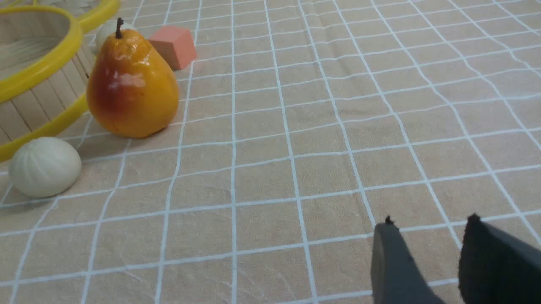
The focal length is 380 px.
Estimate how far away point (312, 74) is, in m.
0.415
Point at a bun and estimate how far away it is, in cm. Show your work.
Location: (45, 166)
Edge pixels: (31, 140), (58, 194)
Size in the image = √((58 - 31)² + (194 - 140)²) = 60 px
Actual size ≈ 4.8 cm
Depth = focal length × actual size / size in the image = 380 × 4.8 / 60 = 30.4 cm
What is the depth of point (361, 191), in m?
0.289
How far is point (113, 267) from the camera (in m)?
0.265
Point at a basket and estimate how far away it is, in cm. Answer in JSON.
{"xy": [37, 67], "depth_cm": 34.7}
